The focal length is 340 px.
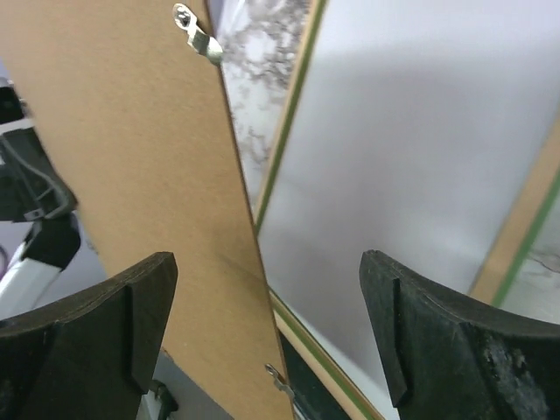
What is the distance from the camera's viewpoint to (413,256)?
31.3 centimetres

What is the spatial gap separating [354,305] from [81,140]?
29.3cm

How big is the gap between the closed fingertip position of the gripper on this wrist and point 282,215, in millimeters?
340

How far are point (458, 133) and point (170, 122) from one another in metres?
0.241

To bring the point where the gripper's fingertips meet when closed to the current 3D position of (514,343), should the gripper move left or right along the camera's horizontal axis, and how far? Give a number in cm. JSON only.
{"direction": "right", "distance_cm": 4.1}

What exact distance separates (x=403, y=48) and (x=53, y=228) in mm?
478

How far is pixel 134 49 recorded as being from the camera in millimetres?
148

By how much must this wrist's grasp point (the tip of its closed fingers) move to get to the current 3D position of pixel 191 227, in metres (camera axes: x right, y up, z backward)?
(-0.043, 0.011, -0.036)

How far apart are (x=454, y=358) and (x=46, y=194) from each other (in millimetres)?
412

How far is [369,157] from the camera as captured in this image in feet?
1.195

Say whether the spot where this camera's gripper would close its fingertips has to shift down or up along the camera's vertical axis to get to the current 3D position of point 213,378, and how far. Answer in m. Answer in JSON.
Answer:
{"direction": "down", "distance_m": 0.116}

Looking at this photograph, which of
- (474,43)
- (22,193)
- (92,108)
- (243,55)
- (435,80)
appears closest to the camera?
(92,108)

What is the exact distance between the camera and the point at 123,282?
103 mm

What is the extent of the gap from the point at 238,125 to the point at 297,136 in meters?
0.188

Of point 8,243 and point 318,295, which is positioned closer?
point 318,295

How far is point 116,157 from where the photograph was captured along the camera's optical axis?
0.702 feet

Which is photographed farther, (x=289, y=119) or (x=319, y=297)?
(x=289, y=119)

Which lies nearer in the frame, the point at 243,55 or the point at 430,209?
the point at 430,209

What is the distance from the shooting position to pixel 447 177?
0.958 ft

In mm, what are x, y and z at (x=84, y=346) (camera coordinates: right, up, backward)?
(-46, -31, -79)

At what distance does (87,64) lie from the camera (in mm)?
185

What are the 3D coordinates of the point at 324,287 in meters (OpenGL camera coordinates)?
(0.049, -0.089, -0.403)

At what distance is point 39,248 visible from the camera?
0.458 metres

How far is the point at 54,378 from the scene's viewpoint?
69mm

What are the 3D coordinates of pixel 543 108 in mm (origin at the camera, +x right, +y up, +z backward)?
(183, 73, -238)

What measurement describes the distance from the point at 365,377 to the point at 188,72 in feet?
1.080

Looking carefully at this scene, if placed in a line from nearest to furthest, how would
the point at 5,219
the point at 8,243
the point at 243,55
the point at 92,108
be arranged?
the point at 92,108
the point at 5,219
the point at 243,55
the point at 8,243
